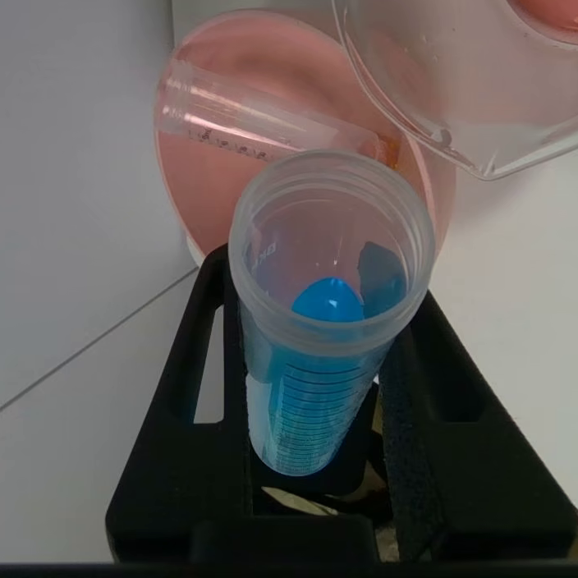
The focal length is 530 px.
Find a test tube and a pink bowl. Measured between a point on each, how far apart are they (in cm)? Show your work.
Test tube: pixel (218, 111), depth: about 22.7 cm
Pink bowl: pixel (295, 67), depth: about 26.1 cm
Difference in the image plane: about 4.8 cm
Depth difference = 26.1 - 22.7 = 3.4 cm
Total distance = sqrt(difference in the image plane^2 + depth difference^2) = sqrt(4.8^2 + 3.4^2) = 5.9 cm
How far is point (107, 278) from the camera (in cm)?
38.2
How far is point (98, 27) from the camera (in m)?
0.282
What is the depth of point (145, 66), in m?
0.320
